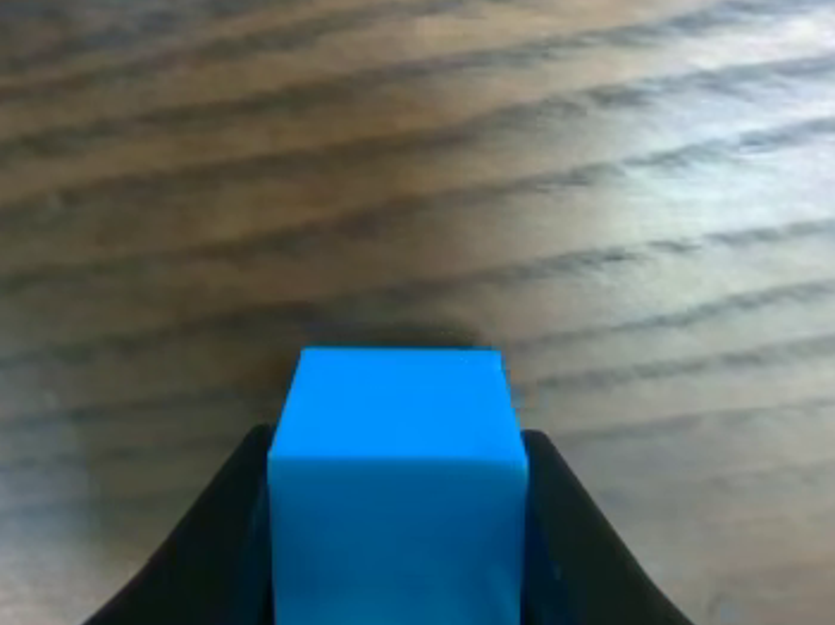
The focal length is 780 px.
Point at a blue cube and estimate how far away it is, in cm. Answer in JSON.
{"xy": [399, 463], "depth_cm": 7.9}
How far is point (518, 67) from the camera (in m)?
0.094
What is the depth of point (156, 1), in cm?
9.1
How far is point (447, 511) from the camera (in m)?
0.080
